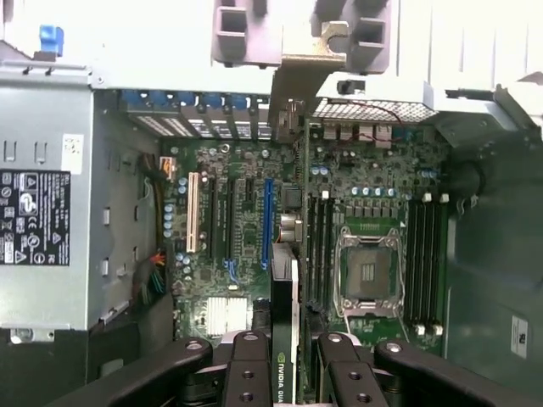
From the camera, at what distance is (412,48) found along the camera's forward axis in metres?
0.40

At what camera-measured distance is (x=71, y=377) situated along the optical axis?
224 mm

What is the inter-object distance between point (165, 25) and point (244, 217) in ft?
0.79

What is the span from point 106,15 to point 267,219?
0.30 m

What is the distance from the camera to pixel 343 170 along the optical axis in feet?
1.24

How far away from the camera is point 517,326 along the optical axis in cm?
27.4

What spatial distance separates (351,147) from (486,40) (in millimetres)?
220

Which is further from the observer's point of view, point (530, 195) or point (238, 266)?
point (238, 266)

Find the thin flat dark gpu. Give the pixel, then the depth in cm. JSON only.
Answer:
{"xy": [284, 298], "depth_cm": 13.0}

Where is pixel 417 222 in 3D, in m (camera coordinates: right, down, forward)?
(0.167, 0.017, 0.377)

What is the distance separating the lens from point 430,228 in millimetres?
378

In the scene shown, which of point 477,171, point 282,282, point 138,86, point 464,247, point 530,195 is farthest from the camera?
point 464,247

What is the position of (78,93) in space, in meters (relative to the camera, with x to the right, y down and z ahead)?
(-0.129, -0.076, 0.222)

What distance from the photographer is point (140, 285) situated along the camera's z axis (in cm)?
30.3

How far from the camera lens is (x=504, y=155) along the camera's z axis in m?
0.29

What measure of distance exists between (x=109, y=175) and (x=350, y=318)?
0.947ft

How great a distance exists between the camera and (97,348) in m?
0.23

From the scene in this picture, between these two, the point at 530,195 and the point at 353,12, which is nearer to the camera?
the point at 530,195
